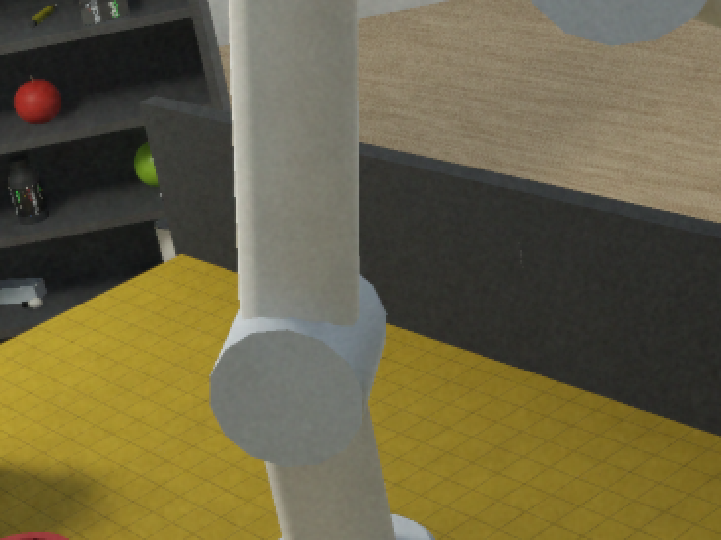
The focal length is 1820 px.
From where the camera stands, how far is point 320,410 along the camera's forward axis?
112.3 centimetres

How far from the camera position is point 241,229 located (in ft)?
3.649

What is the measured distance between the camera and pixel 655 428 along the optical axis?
54.69 inches

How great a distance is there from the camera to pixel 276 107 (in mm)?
1056

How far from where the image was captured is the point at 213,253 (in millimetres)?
1810

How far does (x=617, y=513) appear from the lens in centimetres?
129.4

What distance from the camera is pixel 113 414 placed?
1563mm

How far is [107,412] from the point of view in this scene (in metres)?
1.568
